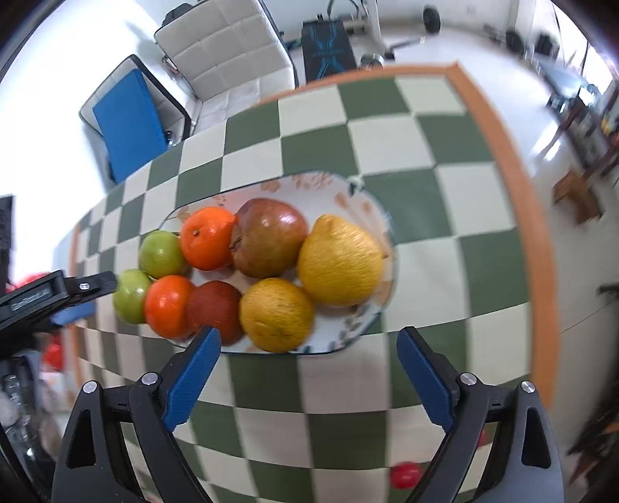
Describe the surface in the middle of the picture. It is a table covered with a green and white checkered pattern, with an orange-brown edge.
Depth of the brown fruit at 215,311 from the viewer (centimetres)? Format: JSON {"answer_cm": 17.6}
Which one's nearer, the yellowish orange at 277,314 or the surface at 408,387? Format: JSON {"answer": "yellowish orange at 277,314"}
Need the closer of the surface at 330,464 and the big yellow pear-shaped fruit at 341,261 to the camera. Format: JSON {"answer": "big yellow pear-shaped fruit at 341,261"}
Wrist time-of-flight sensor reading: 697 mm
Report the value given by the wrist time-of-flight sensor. 697 mm
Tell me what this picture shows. A plate of assorted fruit sits on a green and white checkered table, with a gripper's two fingers in the foreground and chairs and other equipment around the room.
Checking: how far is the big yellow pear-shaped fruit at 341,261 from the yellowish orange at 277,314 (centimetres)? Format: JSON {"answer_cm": 5.4}
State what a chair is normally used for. A chair is normally used for sitting on.
